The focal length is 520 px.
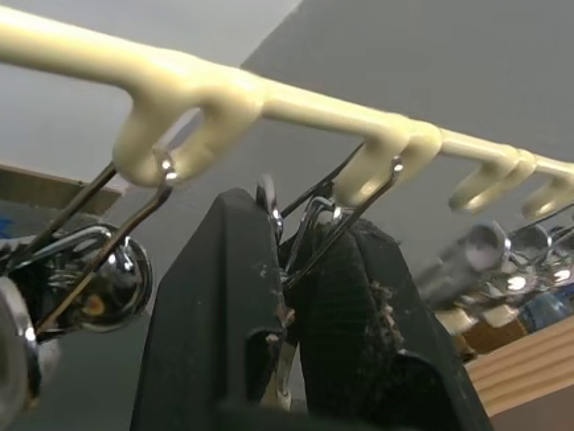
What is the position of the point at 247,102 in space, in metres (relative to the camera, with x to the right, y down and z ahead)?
(-0.005, -0.015, 0.070)

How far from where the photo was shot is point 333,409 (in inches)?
2.79

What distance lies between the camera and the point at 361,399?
0.221 ft

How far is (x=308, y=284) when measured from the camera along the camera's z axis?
8.6 cm

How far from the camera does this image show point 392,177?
9.1 centimetres

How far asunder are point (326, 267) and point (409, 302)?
15mm

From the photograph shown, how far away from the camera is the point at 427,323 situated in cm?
7.1

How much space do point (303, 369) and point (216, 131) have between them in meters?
0.039

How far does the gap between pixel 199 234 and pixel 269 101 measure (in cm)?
2.4

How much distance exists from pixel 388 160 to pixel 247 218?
2.6cm

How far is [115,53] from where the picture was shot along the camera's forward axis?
62 millimetres

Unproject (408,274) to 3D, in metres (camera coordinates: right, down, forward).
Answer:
(0.018, 0.009, 0.079)

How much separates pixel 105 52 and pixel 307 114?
1.18 inches

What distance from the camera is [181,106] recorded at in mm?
65

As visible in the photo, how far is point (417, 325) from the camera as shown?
7.0 centimetres

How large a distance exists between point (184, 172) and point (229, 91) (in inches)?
0.59

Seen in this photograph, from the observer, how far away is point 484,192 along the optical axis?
11.7 centimetres

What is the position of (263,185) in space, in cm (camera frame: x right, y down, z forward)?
(-0.4, -0.5, 8.8)
